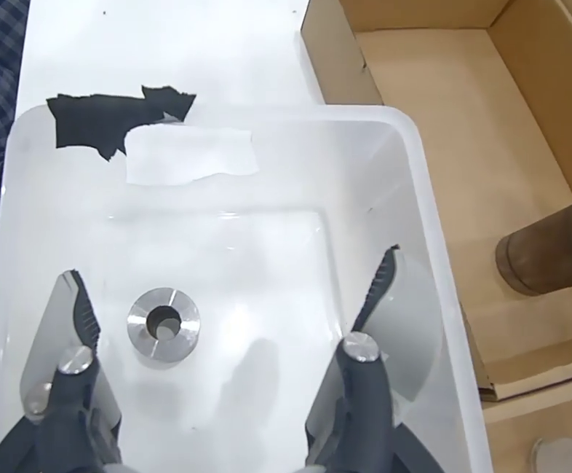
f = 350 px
farther from lens, the spot at column 404, row 178 or the spot at column 506, row 276 ... the spot at column 506, row 276
which farther the spot at column 260, row 450 vs the spot at column 440, row 84 ... the spot at column 440, row 84
3D dist the spot at column 440, row 84 to the spot at column 260, row 450 ... 34.4 centimeters
depth to the spot at column 171, row 79 ... 28.9 centimeters
sensor-to-spot at column 287, row 6 distance ... 34.8 centimeters
